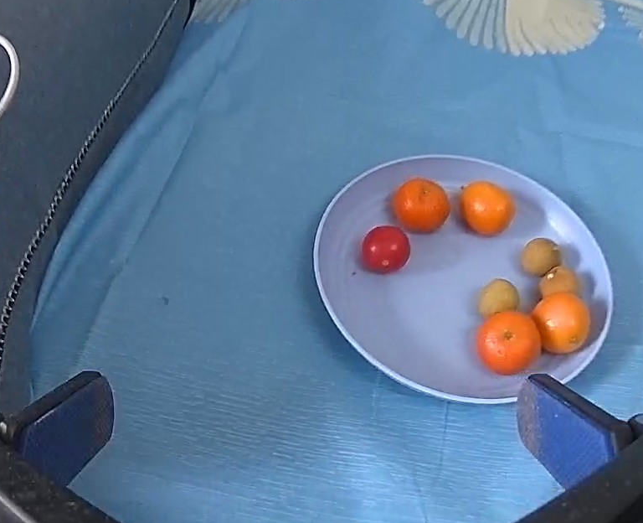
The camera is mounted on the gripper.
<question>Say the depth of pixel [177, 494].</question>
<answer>About 30.4 centimetres.</answer>
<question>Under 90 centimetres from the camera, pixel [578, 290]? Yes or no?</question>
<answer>Yes.</answer>
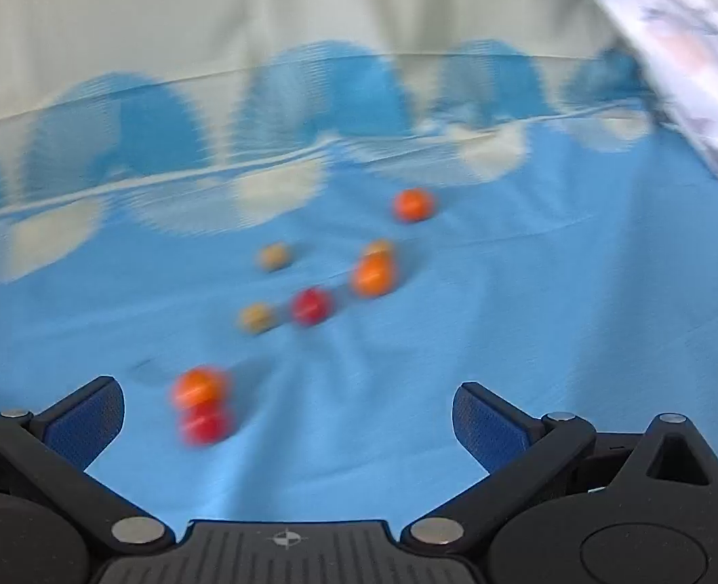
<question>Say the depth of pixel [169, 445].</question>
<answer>About 33.0 centimetres.</answer>
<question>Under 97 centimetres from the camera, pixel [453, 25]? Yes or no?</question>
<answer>Yes.</answer>
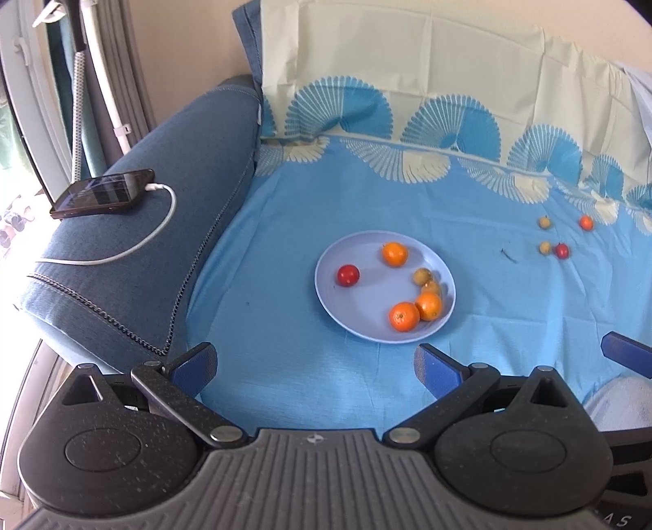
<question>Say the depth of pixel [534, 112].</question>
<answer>About 54.6 centimetres.</answer>
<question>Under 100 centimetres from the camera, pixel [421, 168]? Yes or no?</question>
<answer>Yes.</answer>
